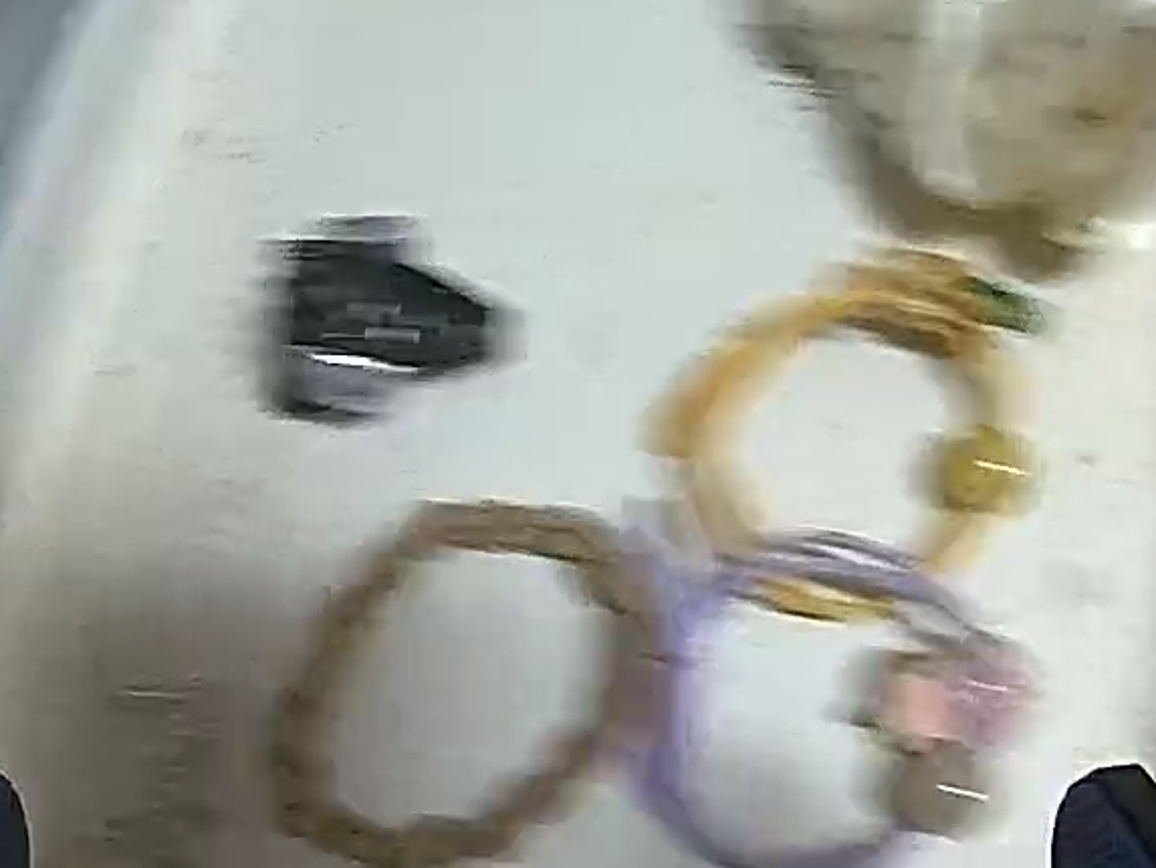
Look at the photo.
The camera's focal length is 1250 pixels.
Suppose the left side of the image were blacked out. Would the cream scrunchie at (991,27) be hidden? no
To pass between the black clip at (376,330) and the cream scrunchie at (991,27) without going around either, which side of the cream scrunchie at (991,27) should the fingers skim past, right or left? left
